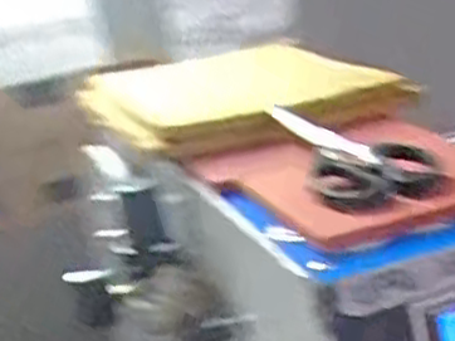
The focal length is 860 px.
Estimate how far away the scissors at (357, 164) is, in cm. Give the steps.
Edges: (272, 117), (442, 167)
Actual span across the view ≈ 10.4 cm
Apparent span = √((442 - 272)² + (167 - 117)²) = 177 px
Distance = focal length × actual span / apparent span = 860 × 10.4 / 177 = 50.5 cm
